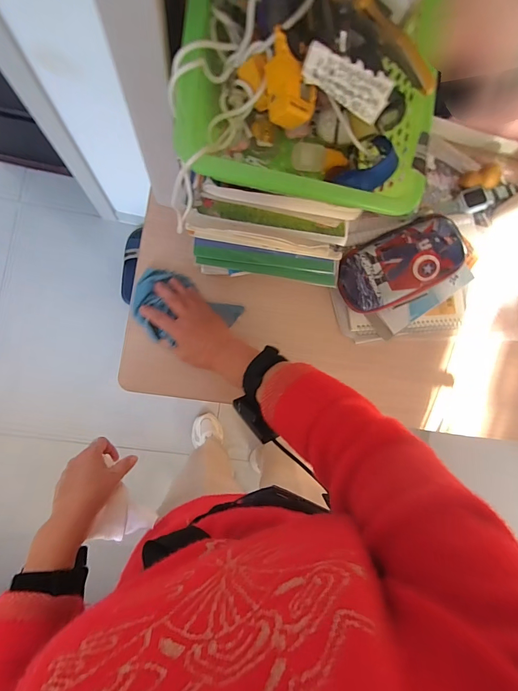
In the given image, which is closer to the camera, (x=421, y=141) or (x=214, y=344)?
(x=421, y=141)

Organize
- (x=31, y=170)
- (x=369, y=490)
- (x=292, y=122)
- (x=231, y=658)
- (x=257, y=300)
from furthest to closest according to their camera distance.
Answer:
1. (x=31, y=170)
2. (x=257, y=300)
3. (x=292, y=122)
4. (x=369, y=490)
5. (x=231, y=658)

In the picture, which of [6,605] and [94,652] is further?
[6,605]

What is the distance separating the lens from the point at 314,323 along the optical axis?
58.7 cm

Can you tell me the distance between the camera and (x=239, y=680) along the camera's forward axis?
170 mm

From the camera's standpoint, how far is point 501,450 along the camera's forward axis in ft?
2.608

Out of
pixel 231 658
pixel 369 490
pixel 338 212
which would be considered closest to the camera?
pixel 231 658

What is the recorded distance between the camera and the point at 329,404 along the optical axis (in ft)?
1.068

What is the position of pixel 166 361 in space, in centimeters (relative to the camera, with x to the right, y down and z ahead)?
(-13.9, 2.4, 52.8)

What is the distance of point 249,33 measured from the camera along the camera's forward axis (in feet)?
0.983

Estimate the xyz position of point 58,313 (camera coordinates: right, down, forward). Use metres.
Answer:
(-0.785, -0.124, 1.385)

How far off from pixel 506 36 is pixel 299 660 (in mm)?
734

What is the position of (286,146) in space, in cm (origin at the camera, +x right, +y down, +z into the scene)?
(2.8, -20.4, 36.3)

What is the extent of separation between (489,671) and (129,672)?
0.172m

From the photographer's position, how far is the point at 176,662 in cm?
18.7

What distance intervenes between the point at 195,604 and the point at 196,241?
382 millimetres

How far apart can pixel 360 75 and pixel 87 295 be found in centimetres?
143.9

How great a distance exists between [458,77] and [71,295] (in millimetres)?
1416

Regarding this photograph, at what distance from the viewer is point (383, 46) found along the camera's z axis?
305mm

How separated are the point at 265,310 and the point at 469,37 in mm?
499

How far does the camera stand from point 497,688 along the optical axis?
5.28 inches

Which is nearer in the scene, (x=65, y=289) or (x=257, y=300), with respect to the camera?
(x=257, y=300)

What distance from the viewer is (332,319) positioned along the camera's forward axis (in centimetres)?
59.0
